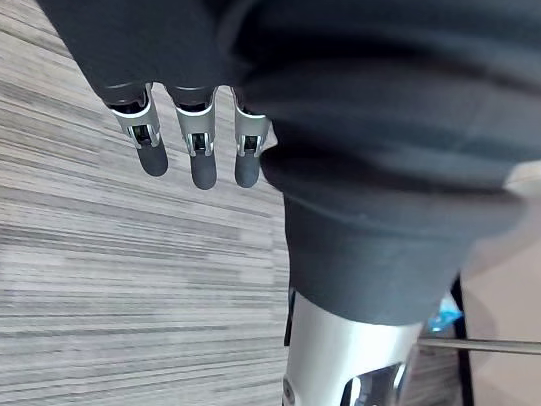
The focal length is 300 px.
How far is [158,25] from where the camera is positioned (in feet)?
0.23

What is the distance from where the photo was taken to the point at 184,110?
142mm

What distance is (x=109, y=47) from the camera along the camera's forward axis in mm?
80

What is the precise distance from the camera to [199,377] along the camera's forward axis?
69.3 cm

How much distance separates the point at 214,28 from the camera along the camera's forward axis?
0.07 m

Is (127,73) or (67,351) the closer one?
(127,73)

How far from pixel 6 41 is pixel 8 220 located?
0.35 m

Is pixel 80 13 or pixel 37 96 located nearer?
pixel 80 13

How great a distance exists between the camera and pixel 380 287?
69 millimetres

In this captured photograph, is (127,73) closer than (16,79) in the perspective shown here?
Yes

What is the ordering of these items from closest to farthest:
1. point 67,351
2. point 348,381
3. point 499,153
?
1. point 499,153
2. point 348,381
3. point 67,351

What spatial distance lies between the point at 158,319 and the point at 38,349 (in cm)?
22.1

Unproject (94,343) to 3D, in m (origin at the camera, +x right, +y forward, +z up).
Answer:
(-0.357, 0.583, -0.284)

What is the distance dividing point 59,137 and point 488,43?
0.74m

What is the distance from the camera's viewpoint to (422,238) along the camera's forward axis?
0.06 meters

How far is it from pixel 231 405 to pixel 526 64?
0.87 metres

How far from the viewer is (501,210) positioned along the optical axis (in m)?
0.06

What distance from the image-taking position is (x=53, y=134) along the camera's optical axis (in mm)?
606

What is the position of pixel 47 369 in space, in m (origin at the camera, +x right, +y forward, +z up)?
(-0.417, 0.532, -0.311)

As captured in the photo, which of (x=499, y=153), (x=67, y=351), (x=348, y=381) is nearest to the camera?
(x=499, y=153)

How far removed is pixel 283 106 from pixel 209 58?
28mm

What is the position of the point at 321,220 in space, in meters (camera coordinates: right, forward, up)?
(0.010, 0.062, -0.004)
